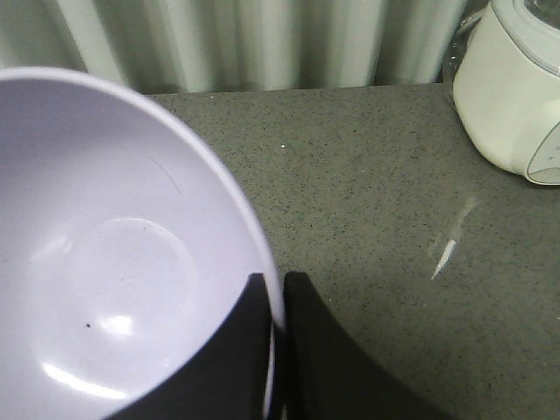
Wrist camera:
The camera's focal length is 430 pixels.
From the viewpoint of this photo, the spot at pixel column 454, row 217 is 532 mm away.
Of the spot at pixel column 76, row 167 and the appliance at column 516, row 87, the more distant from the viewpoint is the appliance at column 516, row 87.
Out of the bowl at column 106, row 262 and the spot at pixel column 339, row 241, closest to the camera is the bowl at column 106, row 262.
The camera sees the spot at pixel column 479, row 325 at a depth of 455 mm.
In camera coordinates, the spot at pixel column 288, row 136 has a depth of 616 mm.
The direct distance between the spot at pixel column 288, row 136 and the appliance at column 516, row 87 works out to 284 mm.
